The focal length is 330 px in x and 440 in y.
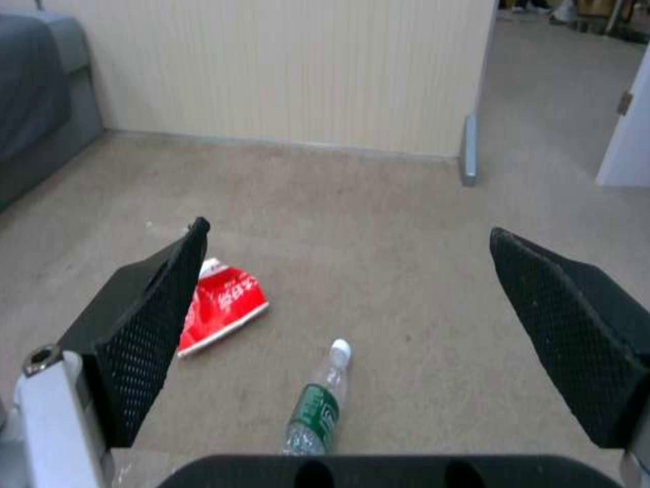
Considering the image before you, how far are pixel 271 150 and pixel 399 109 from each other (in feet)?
1.356

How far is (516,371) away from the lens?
0.539 metres

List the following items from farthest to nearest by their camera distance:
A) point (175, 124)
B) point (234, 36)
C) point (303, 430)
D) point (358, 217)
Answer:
point (175, 124)
point (234, 36)
point (358, 217)
point (303, 430)

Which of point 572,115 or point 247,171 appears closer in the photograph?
point 247,171

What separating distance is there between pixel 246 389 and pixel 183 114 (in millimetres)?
846

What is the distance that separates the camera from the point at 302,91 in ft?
3.394

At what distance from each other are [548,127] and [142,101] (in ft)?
4.814

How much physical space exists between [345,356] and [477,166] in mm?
742

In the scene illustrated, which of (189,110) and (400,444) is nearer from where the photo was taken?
(400,444)

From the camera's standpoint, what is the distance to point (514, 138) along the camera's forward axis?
119.2cm

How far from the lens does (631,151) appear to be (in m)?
0.910

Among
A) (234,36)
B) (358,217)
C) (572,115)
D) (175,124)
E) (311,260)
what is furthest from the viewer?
(572,115)

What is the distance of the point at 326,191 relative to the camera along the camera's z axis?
917 millimetres

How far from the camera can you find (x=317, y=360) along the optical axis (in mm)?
553

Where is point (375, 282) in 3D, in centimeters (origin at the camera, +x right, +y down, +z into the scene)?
(10.2, 5.9, 67.9)

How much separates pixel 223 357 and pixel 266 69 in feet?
2.335

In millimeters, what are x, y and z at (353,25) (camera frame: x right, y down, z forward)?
(81, -461, 940)

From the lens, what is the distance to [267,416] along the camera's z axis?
1.604 feet

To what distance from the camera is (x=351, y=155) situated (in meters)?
1.070

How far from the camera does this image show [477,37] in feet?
2.994

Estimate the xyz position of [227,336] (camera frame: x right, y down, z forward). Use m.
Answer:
(-0.171, 0.122, 0.586)

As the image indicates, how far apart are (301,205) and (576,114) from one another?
124.9cm

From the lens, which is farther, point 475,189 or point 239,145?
point 239,145
